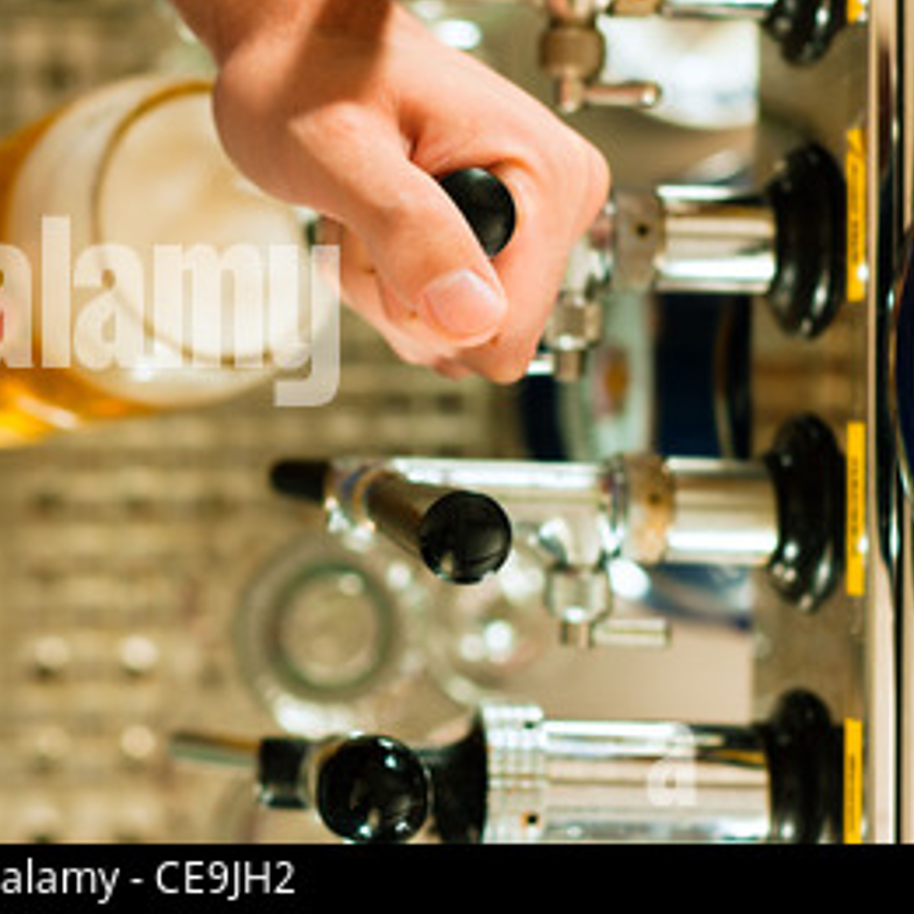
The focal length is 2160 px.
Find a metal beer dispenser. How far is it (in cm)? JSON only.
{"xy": [558, 782], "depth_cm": 67.5}
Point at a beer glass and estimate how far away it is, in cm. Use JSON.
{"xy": [120, 264], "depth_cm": 67.2}
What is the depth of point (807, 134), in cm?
69.1
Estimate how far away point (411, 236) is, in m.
0.582
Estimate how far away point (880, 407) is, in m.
0.651
